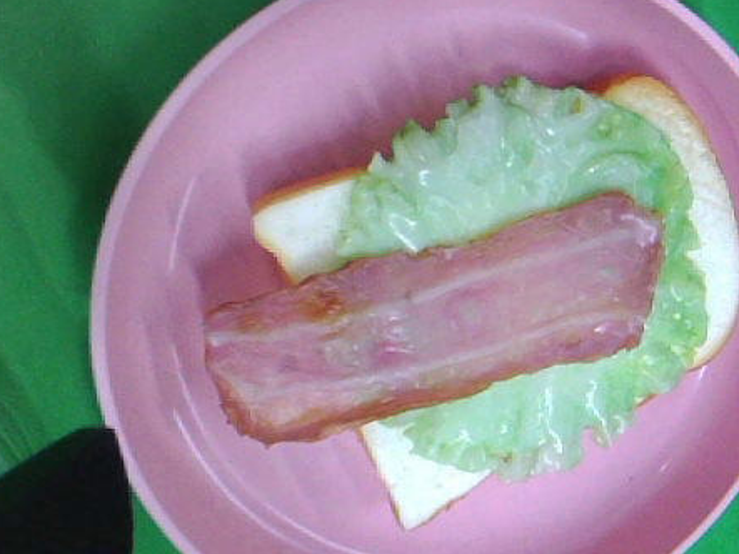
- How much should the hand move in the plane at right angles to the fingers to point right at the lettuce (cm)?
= right: 1.9, up: 2.2
